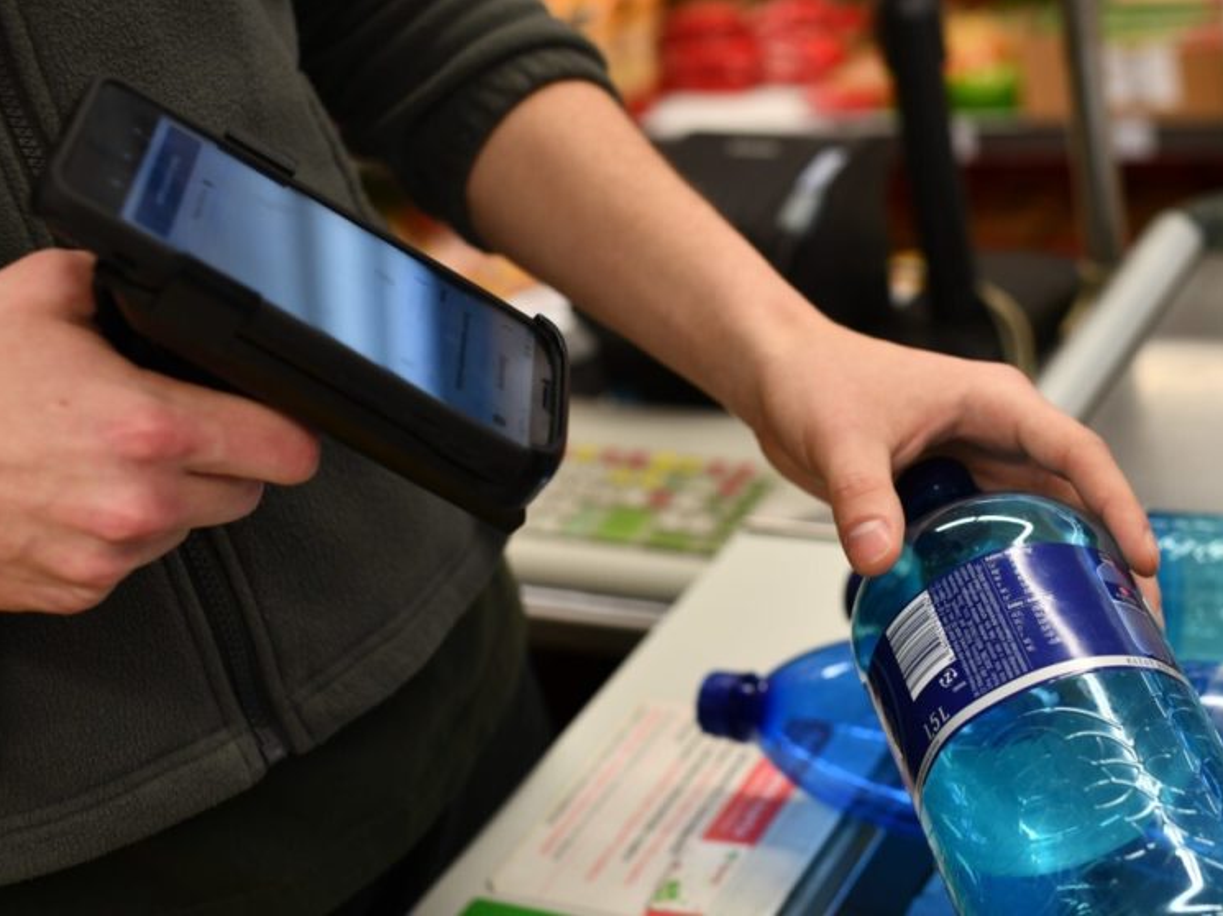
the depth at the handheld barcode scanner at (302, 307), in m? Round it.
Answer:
0.74 m.
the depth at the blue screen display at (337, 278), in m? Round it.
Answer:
0.77 m.
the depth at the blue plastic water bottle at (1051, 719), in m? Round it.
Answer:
0.79 m.
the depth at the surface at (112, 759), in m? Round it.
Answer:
0.85 m.
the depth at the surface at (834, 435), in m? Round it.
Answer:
0.89 m.
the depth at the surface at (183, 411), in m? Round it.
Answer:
0.74 m.
